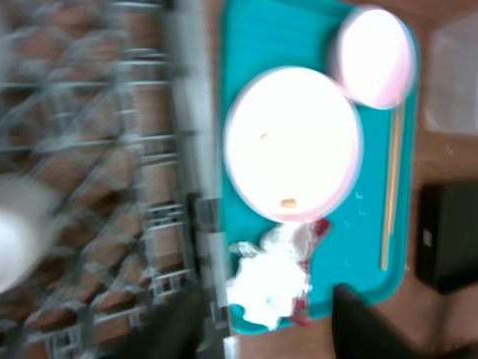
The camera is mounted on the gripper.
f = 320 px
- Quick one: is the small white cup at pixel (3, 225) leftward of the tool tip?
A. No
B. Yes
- B
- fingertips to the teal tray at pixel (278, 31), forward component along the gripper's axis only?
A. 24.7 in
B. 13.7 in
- B
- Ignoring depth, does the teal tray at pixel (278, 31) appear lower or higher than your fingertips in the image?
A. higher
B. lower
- A
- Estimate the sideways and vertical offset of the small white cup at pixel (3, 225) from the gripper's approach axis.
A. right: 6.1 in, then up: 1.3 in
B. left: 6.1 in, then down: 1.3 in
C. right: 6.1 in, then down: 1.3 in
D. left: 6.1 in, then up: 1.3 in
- B
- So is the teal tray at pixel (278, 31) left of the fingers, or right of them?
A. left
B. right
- B
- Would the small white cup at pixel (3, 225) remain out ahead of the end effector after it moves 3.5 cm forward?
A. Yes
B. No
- A
